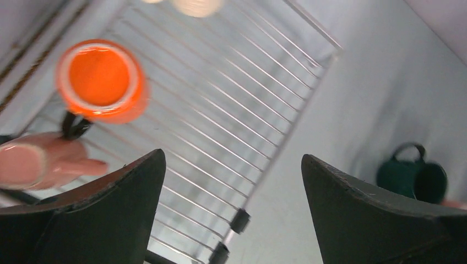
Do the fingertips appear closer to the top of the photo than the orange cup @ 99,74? No.
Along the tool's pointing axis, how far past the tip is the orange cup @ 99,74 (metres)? 0.120 m.
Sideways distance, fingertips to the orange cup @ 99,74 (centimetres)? Left 13.7 cm.
